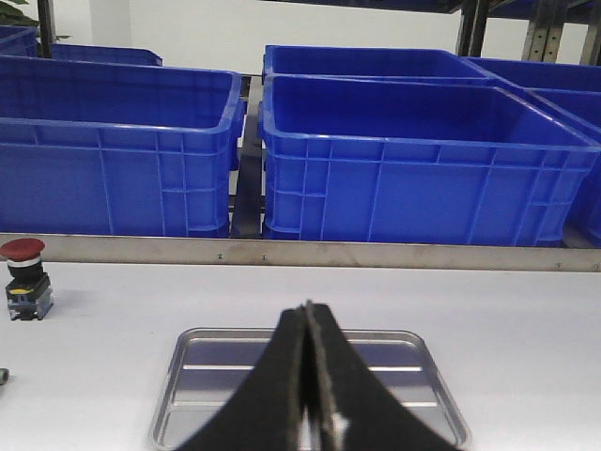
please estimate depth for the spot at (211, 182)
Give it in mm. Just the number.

569

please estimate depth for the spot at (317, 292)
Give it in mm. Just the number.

553

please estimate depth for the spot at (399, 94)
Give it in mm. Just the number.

836

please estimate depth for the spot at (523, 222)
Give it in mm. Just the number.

614

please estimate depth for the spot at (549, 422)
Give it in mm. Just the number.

382

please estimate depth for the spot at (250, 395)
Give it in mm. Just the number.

76

